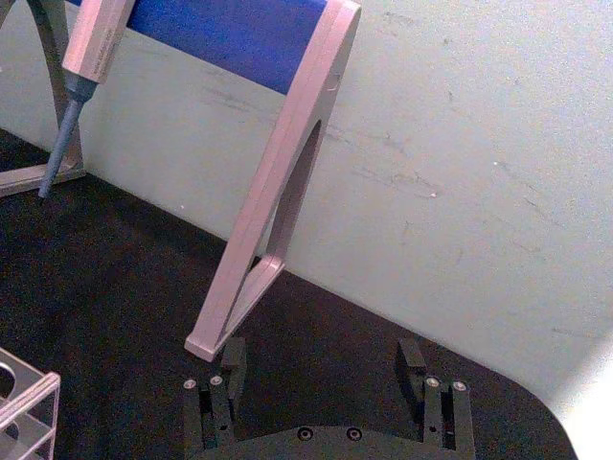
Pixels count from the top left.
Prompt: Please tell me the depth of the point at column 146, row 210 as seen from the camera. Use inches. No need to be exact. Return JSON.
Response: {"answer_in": 18}

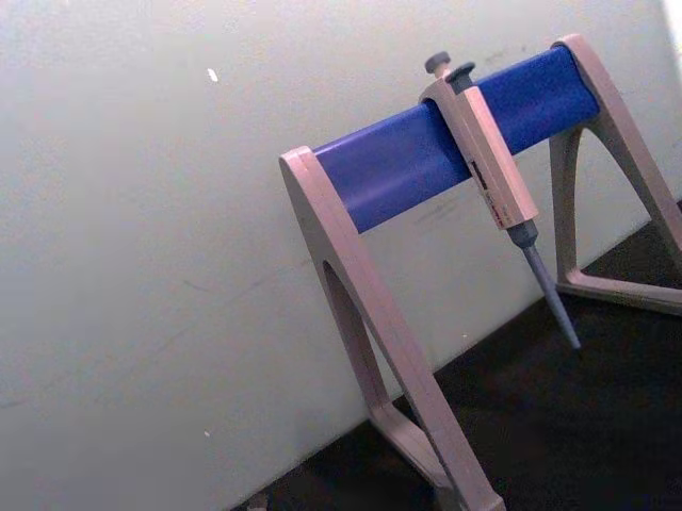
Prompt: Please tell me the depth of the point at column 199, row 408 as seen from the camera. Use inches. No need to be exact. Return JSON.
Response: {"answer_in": 17}

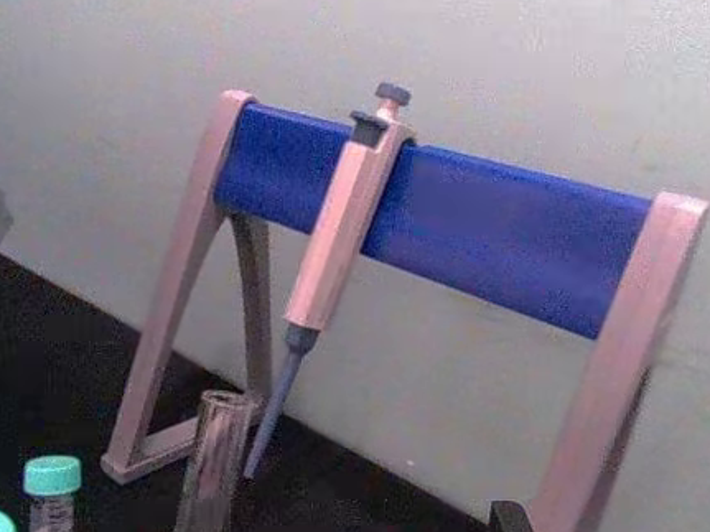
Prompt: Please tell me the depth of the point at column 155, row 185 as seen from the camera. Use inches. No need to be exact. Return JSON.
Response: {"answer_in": 25}

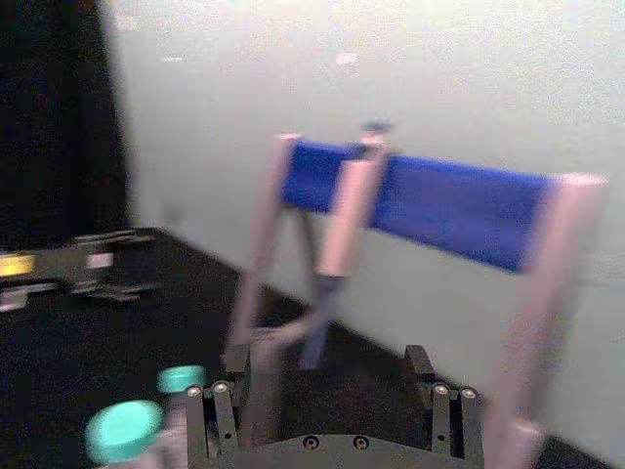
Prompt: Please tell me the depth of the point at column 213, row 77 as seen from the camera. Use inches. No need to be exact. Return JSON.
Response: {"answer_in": 26}

